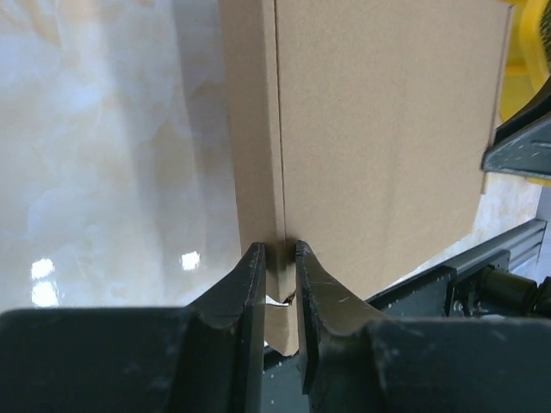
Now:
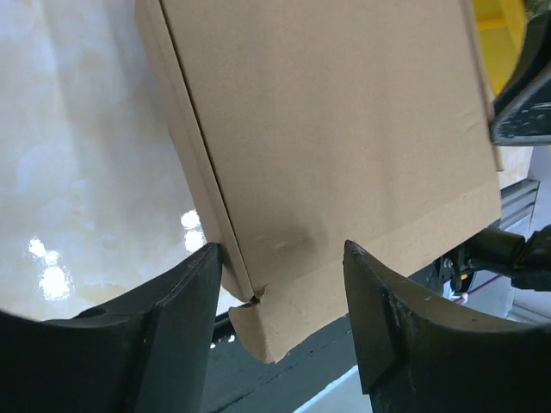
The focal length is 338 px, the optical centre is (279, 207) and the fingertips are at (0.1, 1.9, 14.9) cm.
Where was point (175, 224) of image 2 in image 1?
[175, 265]
